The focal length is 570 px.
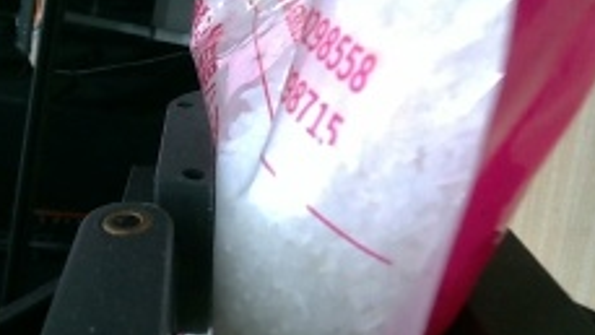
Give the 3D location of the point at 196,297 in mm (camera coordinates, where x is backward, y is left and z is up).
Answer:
(-83, 15, -19)

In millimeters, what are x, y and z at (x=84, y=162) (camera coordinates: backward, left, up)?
(-1469, 577, 13)

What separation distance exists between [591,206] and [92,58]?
4.933 feet

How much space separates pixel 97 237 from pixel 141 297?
1.4 centimetres

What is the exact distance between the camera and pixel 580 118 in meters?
0.208

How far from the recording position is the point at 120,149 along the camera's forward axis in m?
1.503

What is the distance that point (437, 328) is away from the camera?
0.065 meters

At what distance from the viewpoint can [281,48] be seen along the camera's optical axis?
0.086 metres

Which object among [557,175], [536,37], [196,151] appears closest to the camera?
[536,37]

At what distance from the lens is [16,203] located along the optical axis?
1.148m

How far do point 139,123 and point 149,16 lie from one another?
31.3 cm

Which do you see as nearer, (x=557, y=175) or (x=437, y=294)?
(x=437, y=294)

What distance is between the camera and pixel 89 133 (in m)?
1.451

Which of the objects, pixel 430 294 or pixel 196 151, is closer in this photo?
pixel 430 294

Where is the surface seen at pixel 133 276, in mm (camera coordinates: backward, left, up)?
(-65, 19, -13)

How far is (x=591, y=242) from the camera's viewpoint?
0.662 ft

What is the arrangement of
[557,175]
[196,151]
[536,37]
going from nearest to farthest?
[536,37] → [196,151] → [557,175]

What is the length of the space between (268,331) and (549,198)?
0.578ft

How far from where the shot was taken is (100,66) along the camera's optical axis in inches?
59.68

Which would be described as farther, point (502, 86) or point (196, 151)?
point (196, 151)

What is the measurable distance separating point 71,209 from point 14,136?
0.255 metres

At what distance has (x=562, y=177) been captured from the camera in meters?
0.212
